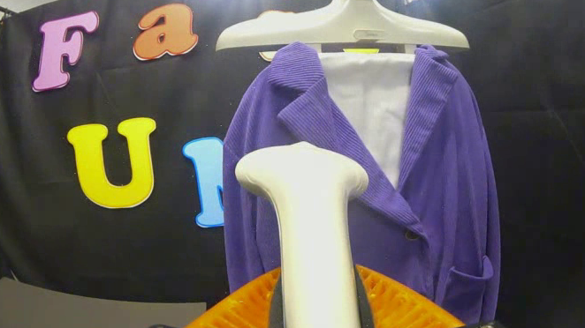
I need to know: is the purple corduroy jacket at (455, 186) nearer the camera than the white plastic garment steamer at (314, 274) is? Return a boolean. False
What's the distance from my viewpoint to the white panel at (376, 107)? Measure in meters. It's roughly 0.34 meters from the lens.
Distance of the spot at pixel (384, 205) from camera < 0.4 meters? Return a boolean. True
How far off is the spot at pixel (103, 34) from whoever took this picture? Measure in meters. The camera is 0.74 meters from the spot at pixel (103, 34).
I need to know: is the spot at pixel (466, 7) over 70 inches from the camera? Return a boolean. False
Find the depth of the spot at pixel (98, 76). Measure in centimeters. Looks like 75 centimeters.
